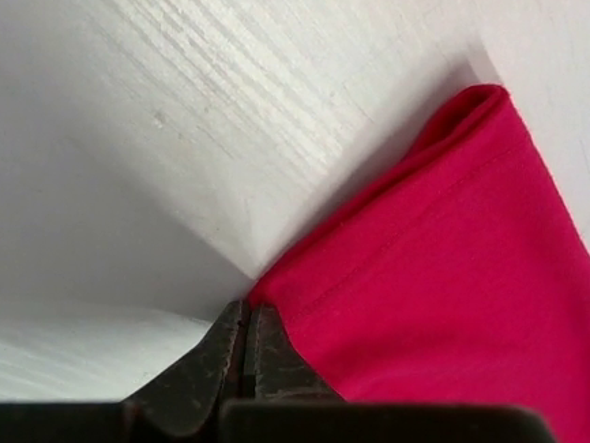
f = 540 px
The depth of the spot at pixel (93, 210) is 0.111 metres.
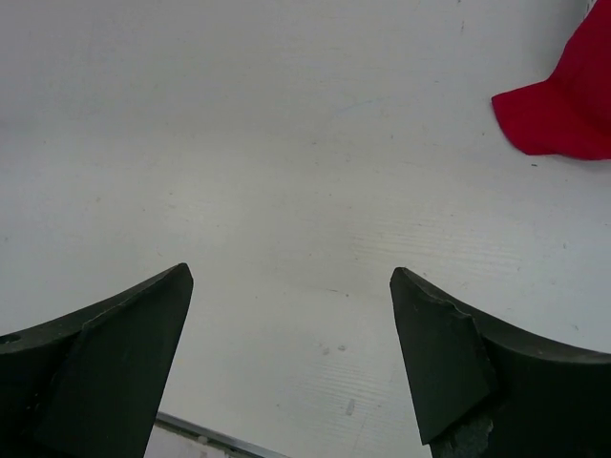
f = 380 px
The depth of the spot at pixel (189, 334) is 0.381 metres.
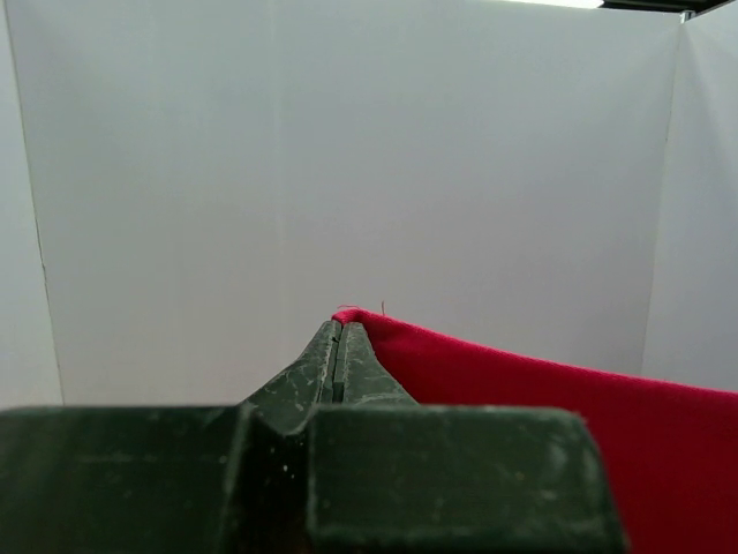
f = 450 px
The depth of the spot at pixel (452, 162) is 0.863 metres.
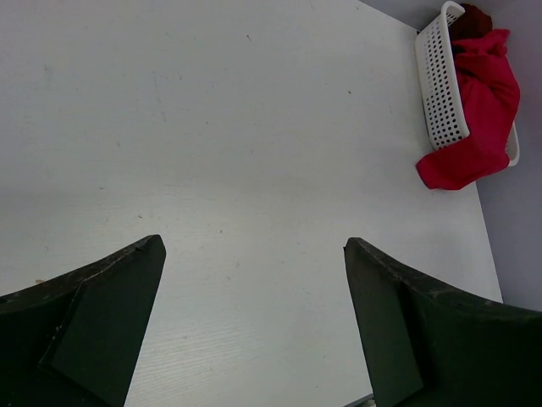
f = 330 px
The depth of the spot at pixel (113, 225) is 0.338 metres.
